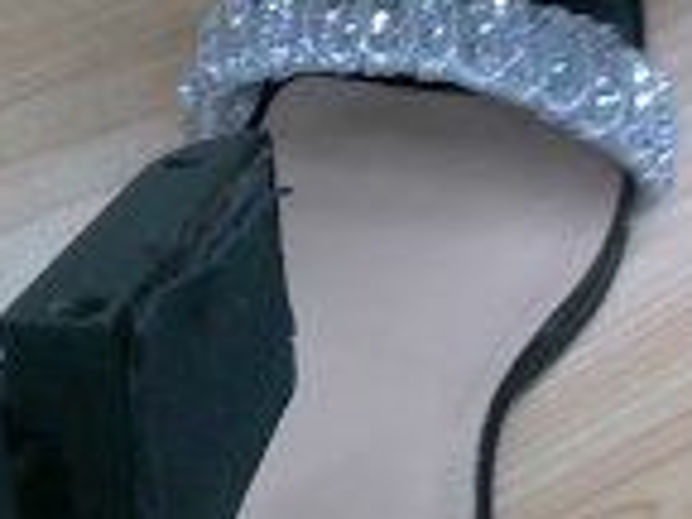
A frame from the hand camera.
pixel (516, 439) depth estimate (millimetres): 218
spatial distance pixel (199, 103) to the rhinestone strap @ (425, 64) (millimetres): 50
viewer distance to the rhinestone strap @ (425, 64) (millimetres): 198
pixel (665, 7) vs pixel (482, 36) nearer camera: pixel (482, 36)
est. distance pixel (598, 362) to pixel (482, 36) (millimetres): 76
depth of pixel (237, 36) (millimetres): 208
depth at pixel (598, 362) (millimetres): 224
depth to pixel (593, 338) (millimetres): 226
